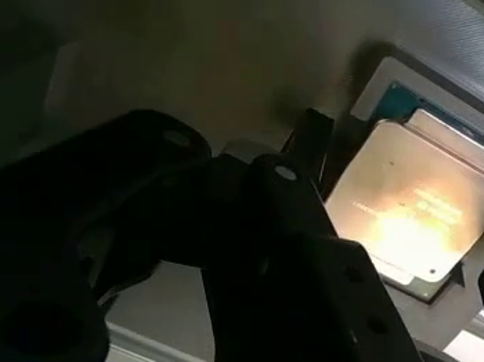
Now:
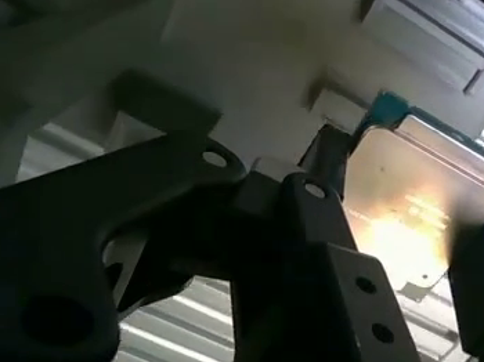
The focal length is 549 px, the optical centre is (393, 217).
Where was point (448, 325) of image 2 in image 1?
out of view
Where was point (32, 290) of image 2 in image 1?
on the gripper
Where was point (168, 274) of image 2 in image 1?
on the gripper
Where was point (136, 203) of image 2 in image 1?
on the gripper
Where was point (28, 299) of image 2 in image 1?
on the gripper
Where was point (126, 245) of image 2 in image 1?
on the gripper
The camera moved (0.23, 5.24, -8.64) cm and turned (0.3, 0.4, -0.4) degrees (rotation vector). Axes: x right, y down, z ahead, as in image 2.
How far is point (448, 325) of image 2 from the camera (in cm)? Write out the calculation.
Match in image 1: out of view, so can't triangulate
Estimated depth ≈ 33.5 cm
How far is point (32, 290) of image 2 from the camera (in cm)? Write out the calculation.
Match in image 1: it moves with the camera, so can't triangulate
Estimated depth ≈ 6.2 cm
